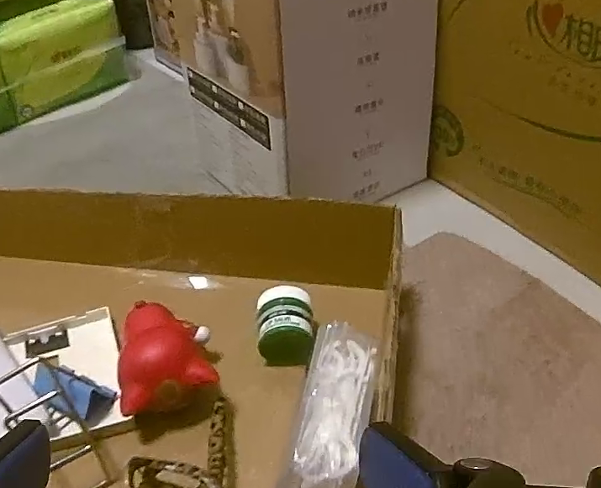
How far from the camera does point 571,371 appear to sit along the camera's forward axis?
337 mm

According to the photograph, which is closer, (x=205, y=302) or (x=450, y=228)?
(x=205, y=302)

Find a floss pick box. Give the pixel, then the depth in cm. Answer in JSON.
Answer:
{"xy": [329, 415], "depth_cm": 25.2}

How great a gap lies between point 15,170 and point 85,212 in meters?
0.187

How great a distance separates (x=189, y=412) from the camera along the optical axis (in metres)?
0.319

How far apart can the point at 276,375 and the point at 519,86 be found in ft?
0.769

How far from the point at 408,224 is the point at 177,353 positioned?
0.211 metres

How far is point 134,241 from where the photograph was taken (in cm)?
39.1

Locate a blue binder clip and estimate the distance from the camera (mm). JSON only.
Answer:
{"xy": [72, 392], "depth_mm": 305}

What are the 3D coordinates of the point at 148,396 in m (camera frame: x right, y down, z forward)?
(-0.073, 0.075, 0.294)

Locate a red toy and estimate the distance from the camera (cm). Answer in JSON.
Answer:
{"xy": [166, 363], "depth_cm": 29.6}

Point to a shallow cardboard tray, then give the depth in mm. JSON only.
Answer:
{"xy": [156, 217], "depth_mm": 377}

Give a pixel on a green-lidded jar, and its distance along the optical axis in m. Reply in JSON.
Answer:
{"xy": [286, 324], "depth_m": 0.330}

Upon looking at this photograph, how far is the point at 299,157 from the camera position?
0.393 m

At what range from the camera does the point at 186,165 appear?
20.14 inches

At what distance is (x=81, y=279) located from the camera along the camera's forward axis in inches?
15.69

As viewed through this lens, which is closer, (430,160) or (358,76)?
(358,76)

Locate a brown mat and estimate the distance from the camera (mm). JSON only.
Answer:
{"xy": [584, 415], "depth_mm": 313}

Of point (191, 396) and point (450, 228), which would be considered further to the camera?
point (450, 228)

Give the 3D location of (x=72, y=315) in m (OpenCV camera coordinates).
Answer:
(-0.143, 0.045, 0.375)

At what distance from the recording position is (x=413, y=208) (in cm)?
45.9

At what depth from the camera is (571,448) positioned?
29.8cm

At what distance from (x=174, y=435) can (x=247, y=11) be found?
0.239m
